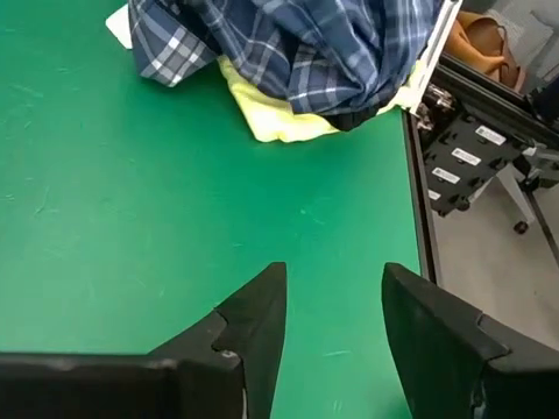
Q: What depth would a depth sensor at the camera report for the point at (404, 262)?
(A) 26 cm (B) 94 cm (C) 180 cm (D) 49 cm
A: (A)
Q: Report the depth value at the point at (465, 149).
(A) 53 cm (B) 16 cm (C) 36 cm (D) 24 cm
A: (A)
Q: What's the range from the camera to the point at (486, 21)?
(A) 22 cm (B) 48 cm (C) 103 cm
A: (C)
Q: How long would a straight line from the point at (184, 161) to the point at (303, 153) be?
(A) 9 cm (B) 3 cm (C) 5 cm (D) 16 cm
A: (A)
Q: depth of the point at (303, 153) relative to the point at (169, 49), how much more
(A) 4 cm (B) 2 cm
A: (A)
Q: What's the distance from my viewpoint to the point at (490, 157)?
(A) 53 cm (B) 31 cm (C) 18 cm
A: (A)
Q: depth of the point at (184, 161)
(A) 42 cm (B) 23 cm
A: (B)
